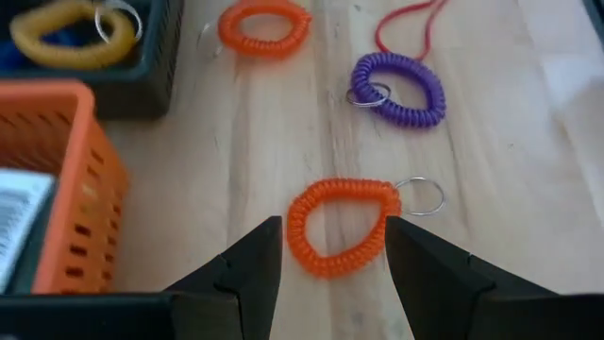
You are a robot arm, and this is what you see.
What advance is still needed to bring the fingertips level with the orange tray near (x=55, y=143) in cm? Return JSON.

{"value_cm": 2.2}

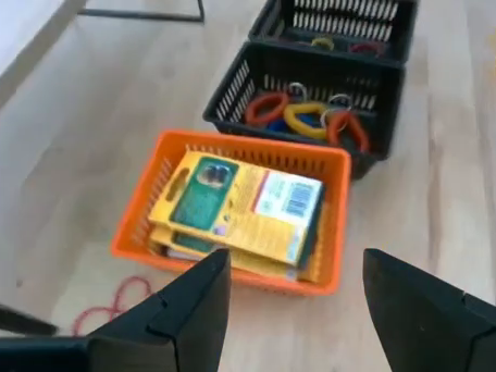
What advance is still needed to bring the fingertips level with the orange tray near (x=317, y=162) in cm? Return JSON.

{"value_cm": 17.0}

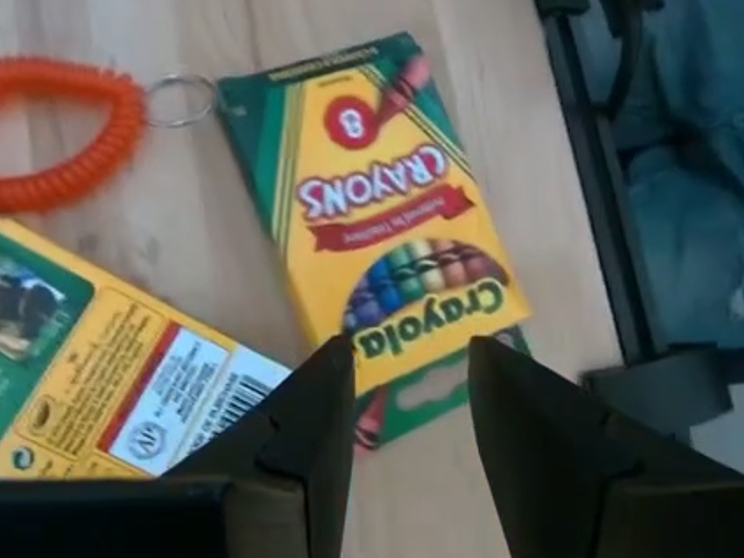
What advance is still needed to bring the fingertips level with the crayon box near (x=349, y=154) in cm? Return JSON.

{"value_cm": 8.0}

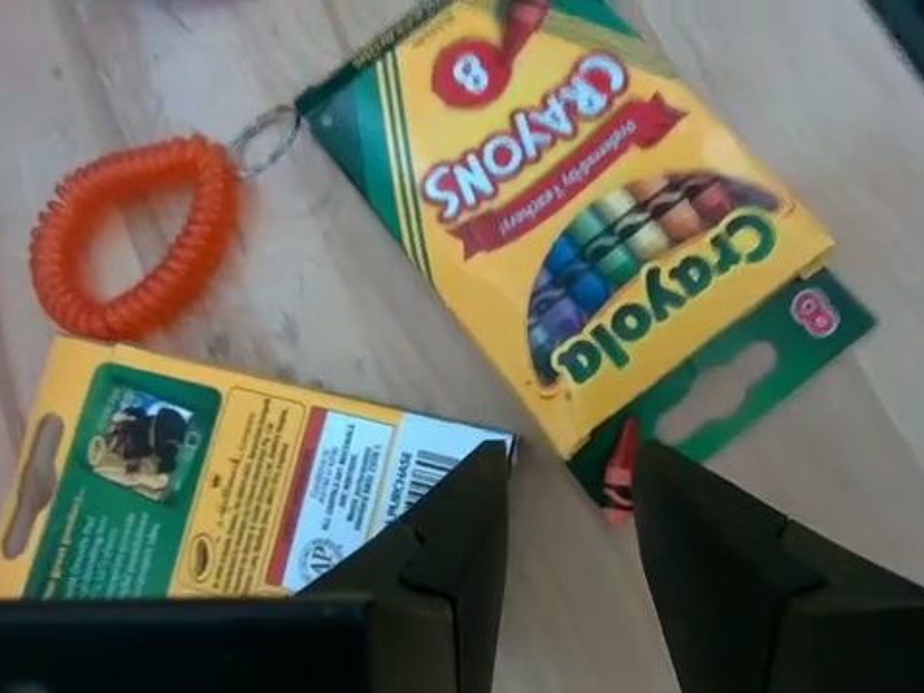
What advance is still needed to bring the fingertips level with the crayon box near (x=237, y=474) in cm? Return JSON.

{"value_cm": 1.9}

